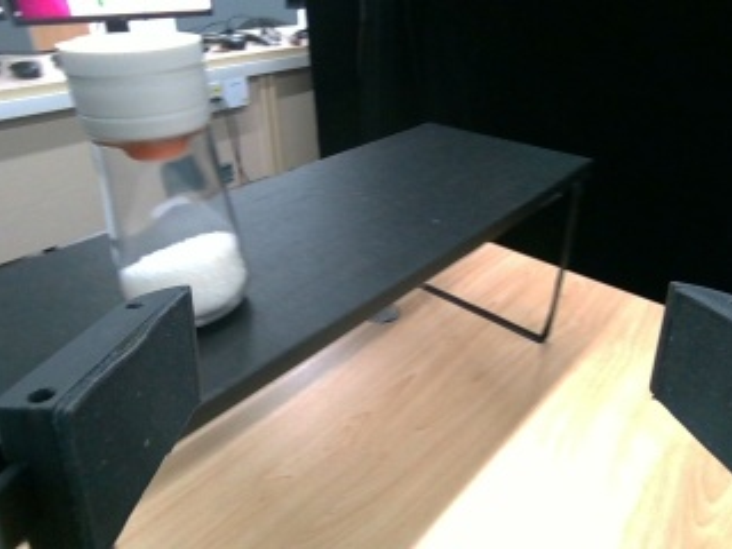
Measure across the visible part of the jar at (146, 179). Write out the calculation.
Real span ≈ 5.4 cm
Edge pixels: (104, 188), (218, 165)
Apparent span = √((218 - 104)² + (188 - 165)²) = 116 px
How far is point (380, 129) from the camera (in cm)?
155.6
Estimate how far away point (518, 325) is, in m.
0.649
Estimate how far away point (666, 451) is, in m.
0.474
